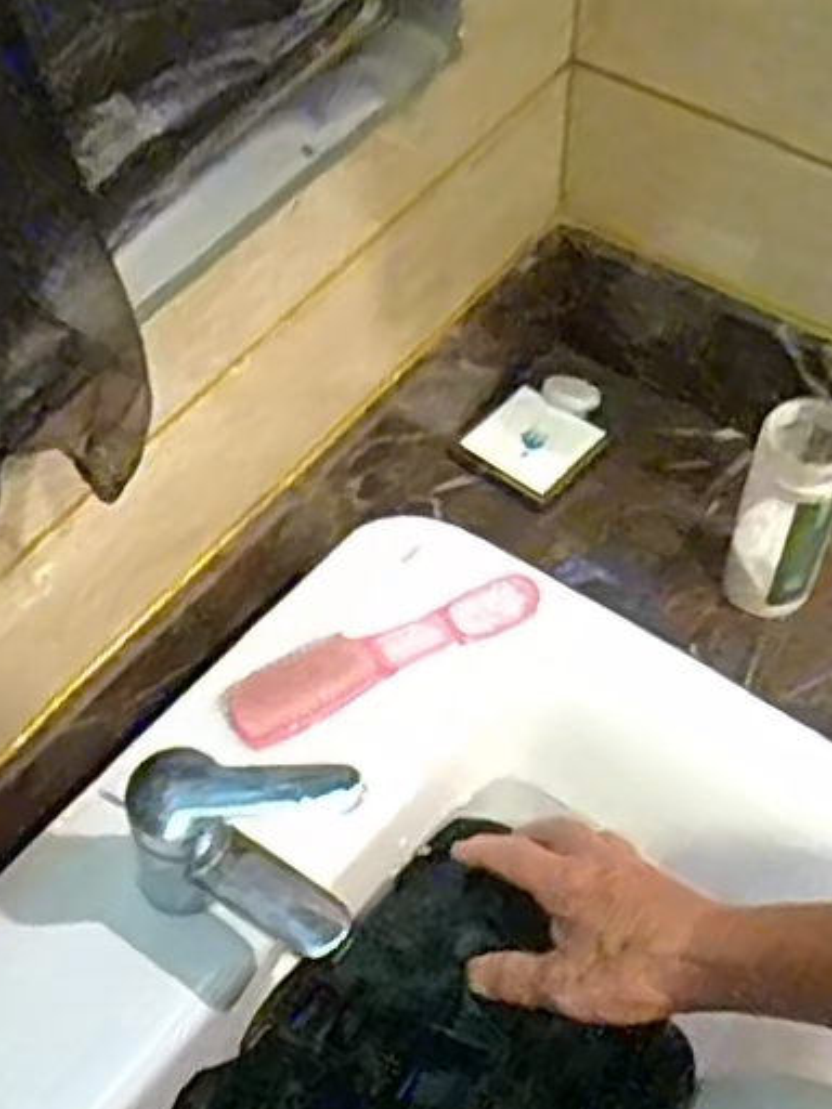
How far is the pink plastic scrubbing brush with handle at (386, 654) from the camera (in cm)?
73.4
